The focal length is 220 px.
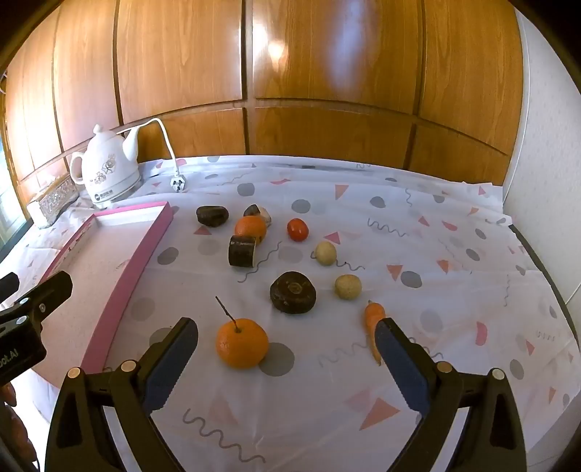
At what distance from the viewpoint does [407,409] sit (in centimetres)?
12.6

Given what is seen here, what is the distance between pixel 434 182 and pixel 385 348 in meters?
0.526

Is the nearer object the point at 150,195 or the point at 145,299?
the point at 145,299

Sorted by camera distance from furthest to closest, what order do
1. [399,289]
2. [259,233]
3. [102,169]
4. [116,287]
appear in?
1. [102,169]
2. [259,233]
3. [399,289]
4. [116,287]

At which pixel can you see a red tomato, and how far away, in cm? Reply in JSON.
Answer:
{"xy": [298, 229], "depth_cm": 28.2}

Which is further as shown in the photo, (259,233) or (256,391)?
(259,233)

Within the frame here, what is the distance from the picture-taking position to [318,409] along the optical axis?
136mm

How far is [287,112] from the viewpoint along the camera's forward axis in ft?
1.383

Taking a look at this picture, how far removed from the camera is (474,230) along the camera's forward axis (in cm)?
32.5

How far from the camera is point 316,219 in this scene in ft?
1.088

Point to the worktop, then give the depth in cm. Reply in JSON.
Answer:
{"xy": [435, 254], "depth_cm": 27.4}

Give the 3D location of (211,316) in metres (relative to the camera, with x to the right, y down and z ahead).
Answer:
(-0.070, 0.060, 0.198)

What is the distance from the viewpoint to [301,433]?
0.121m

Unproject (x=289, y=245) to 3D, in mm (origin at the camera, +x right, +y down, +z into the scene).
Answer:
(6, -9, 287)

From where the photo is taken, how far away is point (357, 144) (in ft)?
1.478

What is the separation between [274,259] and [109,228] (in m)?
0.311

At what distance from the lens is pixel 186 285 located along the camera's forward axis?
22.5cm

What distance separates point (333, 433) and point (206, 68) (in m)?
0.626

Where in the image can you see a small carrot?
(374, 320)

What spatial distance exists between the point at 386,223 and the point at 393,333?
0.279 m
